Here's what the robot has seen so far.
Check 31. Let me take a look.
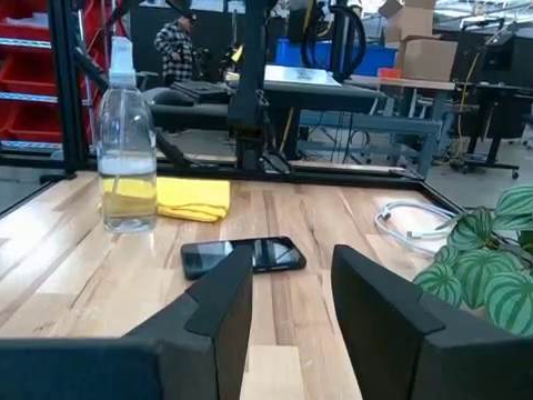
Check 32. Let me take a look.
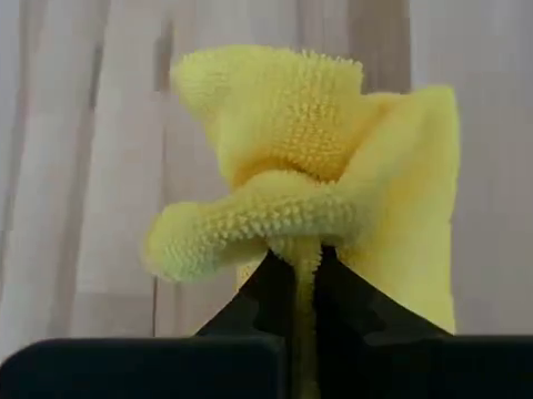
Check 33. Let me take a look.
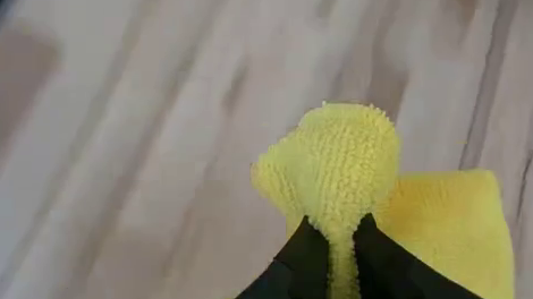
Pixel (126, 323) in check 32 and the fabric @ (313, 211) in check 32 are 148 millimeters apart.
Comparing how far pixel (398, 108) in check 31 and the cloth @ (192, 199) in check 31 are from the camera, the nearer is the cloth @ (192, 199) in check 31.
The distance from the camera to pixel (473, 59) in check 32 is 191 millimeters.
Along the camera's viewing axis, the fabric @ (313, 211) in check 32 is 84 millimeters out.
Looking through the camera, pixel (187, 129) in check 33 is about 307 millimeters away.
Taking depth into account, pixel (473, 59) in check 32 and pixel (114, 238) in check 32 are 216 millimeters apart.
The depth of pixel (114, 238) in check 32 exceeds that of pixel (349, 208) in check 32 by 111 millimeters.
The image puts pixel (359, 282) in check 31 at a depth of 83 millimeters.
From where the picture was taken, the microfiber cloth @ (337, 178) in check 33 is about 93 millimeters away.
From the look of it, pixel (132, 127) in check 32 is 206 millimeters from the camera.
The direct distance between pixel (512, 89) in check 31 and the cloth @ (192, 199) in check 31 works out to 4643 millimeters.
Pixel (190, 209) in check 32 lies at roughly 93 millimeters from the camera.
